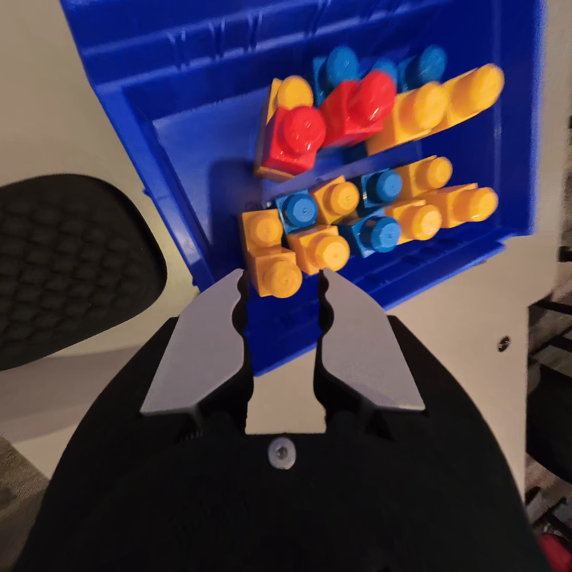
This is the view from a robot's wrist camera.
Depth estimate for the spot at pixel (29, 402), please. [inches] 8.9 inches
Range to the spot at pixel (417, 26)? [inches] 8.4 inches
Which object, the spot at pixel (463, 229) or the spot at pixel (525, 221), has more distance to the camera? the spot at pixel (463, 229)
Does the camera see the spot at pixel (34, 215) from a shorter distance than the spot at pixel (413, 565)? nope
How far is the spot at pixel (525, 221) from the spot at pixel (29, 402)? [inches] 19.2 inches
Under 14 inches from the camera, the spot at pixel (49, 60)? yep
